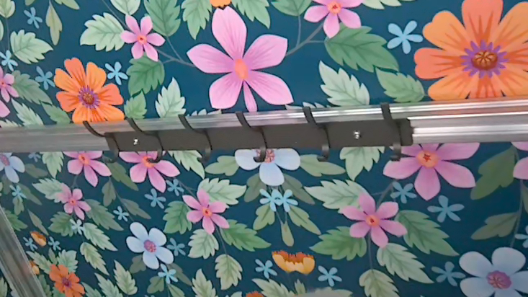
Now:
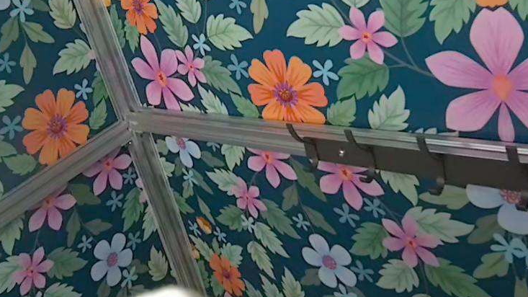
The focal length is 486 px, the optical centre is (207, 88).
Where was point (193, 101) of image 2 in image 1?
[9, 116]
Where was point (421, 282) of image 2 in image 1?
[220, 245]
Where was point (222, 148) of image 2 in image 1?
[42, 157]
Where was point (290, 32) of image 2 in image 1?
[82, 40]
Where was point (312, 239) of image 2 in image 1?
[132, 228]
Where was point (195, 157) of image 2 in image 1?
[20, 171]
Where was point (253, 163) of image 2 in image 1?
[73, 167]
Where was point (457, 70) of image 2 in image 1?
[209, 59]
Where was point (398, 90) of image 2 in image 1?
[173, 81]
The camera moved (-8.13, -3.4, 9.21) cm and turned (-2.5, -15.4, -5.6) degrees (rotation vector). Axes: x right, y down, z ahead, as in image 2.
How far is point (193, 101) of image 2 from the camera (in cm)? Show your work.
Match in image 1: (9, 116)
Lens distortion: small
Corrected for the turn = (9, 116) rotated by (2.5, 15.4, 5.6) degrees = (149, 82)
Parallax in x = 149 - 193 = -44 px
Pixels from centre = 149 - 207 = -58 px
Depth = (focal length × move right - pixels from centre × move ahead) / parallax = (486 × (-8.13) - (-58) × 9.21) / (-44) = (-3951.18 - (-534.18)) / (-44) = -3417 / (-44) = 77.7 cm
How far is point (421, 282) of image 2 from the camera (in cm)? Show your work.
Match in image 1: (220, 245)
Lens distortion: small, but non-square pixels can throw off triangulation
Depth ≈ 62.4 cm
